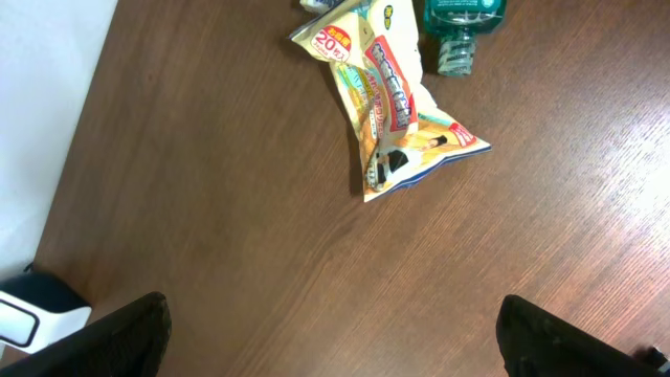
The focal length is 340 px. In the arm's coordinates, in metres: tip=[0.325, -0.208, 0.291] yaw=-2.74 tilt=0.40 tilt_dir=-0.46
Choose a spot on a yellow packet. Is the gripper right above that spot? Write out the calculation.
Yellow packet: pixel (361, 37)
Spot straight below the gripper: (405, 186)
Error right in the picture ≈ -0.039 m
Error up in the picture ≈ 0.144 m
Picture right, in the arm's axes = (cos(yaw), sin(yaw)) = (cos(-2.74), sin(-2.74)) = (-0.920, -0.391)
Picture up, in the arm's axes = (-sin(yaw), cos(yaw)) = (0.391, -0.920)
Move = error right * picture right + error up * picture up = -0.039 * (-0.920, -0.391) + 0.144 * (0.391, -0.920) = (0.092, -0.117) m
New position = tip + move = (0.325, -0.208) + (0.092, -0.117) = (0.417, -0.325) m
Length of the move = sqrt(0.092^2 + (-0.117)^2) = 0.149 m
Lined up (within 0.02 m)? 0.149 >= 0.02, so no
